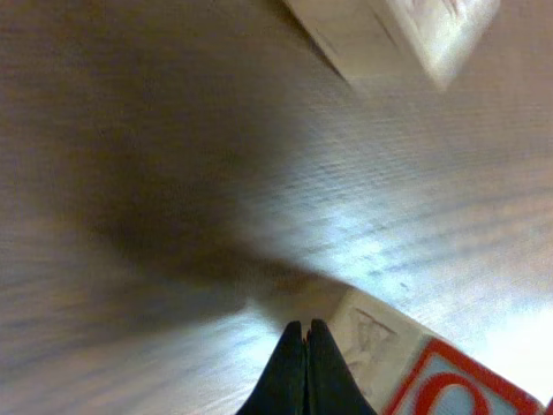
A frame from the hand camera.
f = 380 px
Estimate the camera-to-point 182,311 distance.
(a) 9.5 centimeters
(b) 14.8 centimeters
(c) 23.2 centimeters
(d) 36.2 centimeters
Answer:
a
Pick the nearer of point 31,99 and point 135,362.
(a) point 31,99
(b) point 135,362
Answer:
a
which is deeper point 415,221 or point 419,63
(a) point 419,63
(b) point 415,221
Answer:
b
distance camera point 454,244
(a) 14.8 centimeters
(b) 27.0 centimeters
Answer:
a
